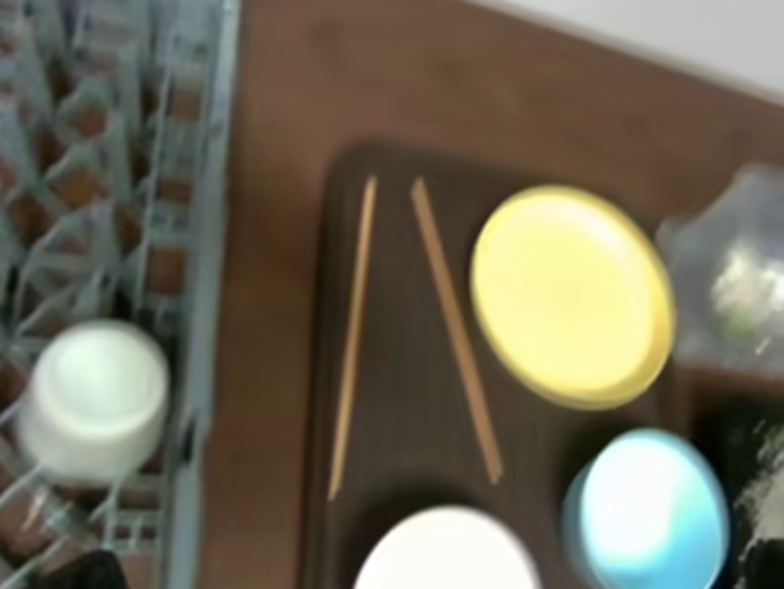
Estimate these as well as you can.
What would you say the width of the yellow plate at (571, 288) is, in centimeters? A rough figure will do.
19 centimeters
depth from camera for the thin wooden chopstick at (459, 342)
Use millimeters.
492 millimeters
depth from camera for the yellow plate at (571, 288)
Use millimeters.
543 millimeters
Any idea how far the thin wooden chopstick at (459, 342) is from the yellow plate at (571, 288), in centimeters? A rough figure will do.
12 centimeters
